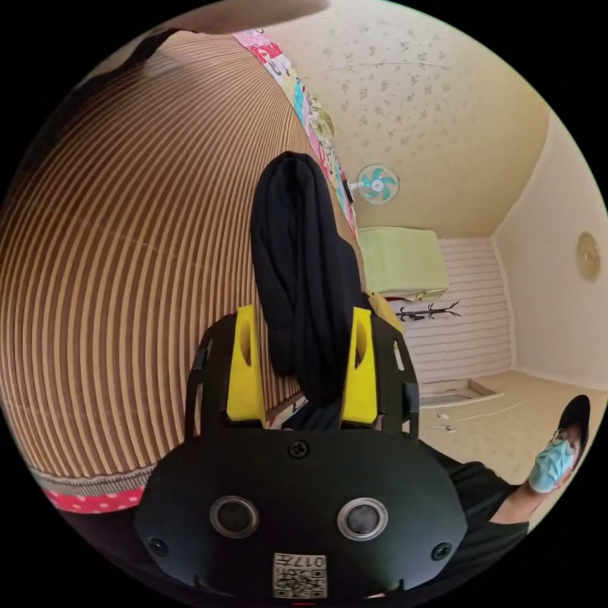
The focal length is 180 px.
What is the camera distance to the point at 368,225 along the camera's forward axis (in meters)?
2.116

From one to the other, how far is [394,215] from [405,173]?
25.26 inches

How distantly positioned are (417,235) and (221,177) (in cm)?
259.0

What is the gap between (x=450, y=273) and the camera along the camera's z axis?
219.6 cm

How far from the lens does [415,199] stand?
5.212 feet

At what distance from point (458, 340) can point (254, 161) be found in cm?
305.8

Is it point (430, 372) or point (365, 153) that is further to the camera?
point (430, 372)

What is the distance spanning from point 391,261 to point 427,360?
4.905 feet

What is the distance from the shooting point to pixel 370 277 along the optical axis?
2.121 meters

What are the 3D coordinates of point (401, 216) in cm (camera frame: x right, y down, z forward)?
(119.1, -119.0, 191.6)

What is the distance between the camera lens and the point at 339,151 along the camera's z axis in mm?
1132

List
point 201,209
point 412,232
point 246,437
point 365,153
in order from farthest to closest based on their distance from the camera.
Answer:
point 412,232 > point 365,153 > point 201,209 > point 246,437

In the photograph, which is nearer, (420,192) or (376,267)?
(420,192)

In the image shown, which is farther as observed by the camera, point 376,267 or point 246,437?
point 376,267

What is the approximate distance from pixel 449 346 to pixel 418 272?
122.2 cm

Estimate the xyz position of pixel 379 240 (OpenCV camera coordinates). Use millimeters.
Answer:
(932, -915, 2148)

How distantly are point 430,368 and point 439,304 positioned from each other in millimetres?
942

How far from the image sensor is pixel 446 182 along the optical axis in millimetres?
1255

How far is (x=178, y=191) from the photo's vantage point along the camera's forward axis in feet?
0.397

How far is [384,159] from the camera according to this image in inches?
46.11

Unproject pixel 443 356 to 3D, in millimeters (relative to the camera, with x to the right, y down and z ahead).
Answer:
(1976, 676, 2138)

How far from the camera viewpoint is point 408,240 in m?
2.059

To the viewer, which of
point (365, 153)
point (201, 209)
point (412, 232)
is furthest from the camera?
point (412, 232)
